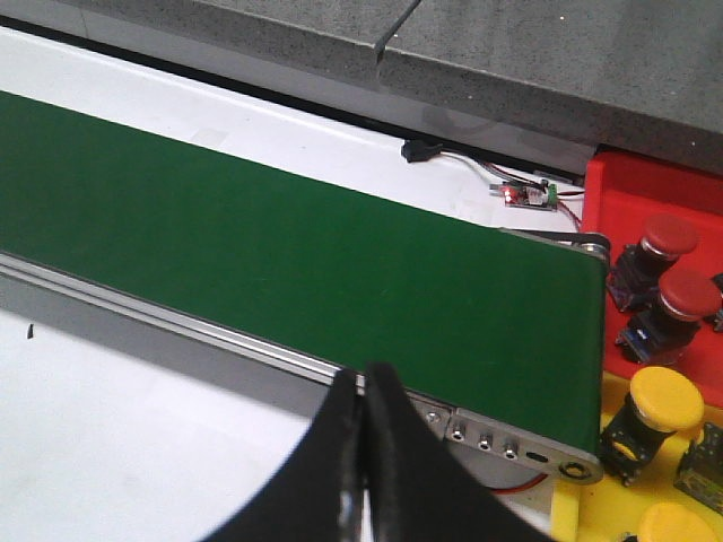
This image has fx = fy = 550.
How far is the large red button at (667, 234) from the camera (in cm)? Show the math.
Physical span ≈ 3.6 cm
Endpoints: (643, 234), (697, 234)
Span in the image = 697 − 643 = 54 px
Distance from the camera = focal length × physical span ÷ span in the image = 550 × 3.6 ÷ 54 = 36.7 cm
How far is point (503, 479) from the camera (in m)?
0.343
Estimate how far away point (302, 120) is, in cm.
59.9
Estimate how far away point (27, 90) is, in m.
0.603
